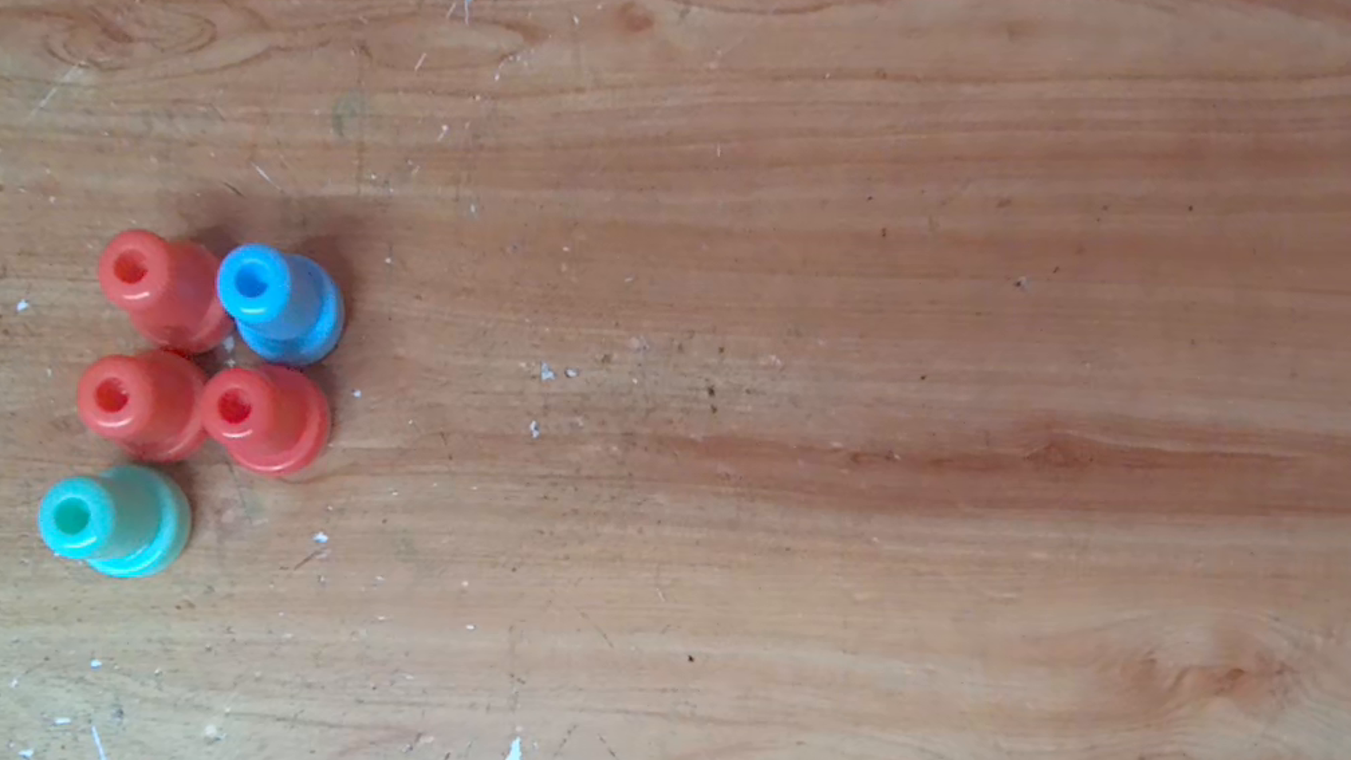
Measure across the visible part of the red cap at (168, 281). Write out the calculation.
Actual span ≈ 2.4 cm
Opposite edges: (155, 342), (178, 240)
Span in the image = √((178 − 155)² + (342 − 240)²) = 105 px
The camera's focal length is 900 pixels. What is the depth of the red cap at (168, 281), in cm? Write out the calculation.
Distance from the camera = focal length × actual span / span in the image = 900 × 2.4 / 105 = 20.6 cm
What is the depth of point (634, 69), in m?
0.250
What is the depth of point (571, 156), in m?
0.247
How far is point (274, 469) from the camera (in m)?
0.228
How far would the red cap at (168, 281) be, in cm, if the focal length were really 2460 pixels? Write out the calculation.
Distance from the camera = focal length × actual span / span in the image = 2460 × 2.4 / 105 = 56.2 cm
